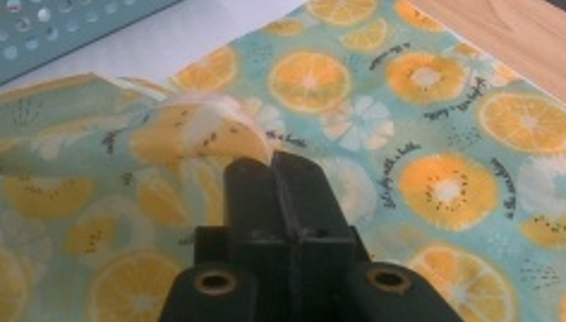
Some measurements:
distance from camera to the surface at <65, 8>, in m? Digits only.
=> 0.328
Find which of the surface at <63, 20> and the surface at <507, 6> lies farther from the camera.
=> surface at <507, 6>
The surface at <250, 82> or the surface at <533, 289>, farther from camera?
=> surface at <250, 82>
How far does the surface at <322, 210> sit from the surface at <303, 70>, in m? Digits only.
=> 0.255
